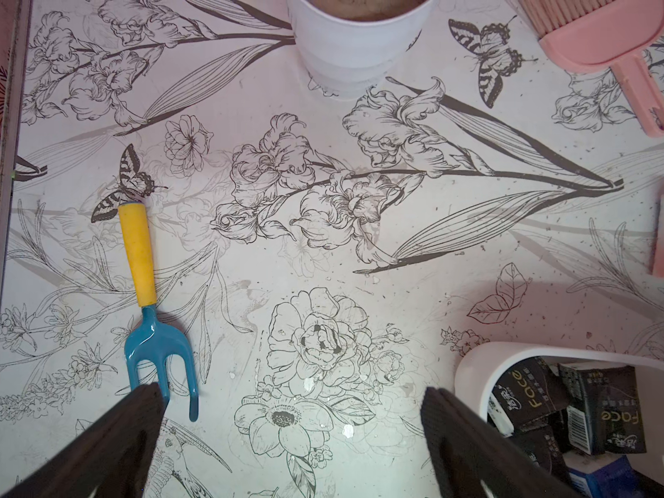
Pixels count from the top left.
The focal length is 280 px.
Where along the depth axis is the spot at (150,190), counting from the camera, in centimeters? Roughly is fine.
29 centimeters
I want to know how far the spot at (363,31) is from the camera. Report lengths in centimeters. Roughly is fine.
19 centimeters
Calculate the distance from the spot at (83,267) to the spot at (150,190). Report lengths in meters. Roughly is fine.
0.11 meters
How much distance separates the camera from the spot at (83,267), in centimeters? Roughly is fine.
28 centimeters
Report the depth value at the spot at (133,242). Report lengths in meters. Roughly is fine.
0.26 meters
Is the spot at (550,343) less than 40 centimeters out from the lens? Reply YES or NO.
YES
